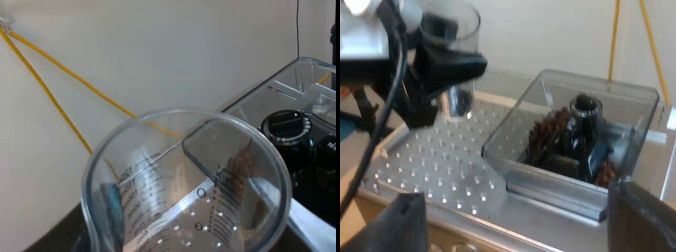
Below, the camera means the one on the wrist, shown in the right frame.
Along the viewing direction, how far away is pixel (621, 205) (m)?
I'd say 0.105 m.
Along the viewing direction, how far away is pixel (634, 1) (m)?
I'd say 1.047 m.
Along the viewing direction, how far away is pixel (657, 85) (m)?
I'd say 1.155 m.
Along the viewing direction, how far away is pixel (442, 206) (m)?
I'd say 0.389 m.
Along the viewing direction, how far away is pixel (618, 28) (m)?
I'd say 1.112 m.
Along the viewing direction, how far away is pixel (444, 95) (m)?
I'd say 0.382 m.
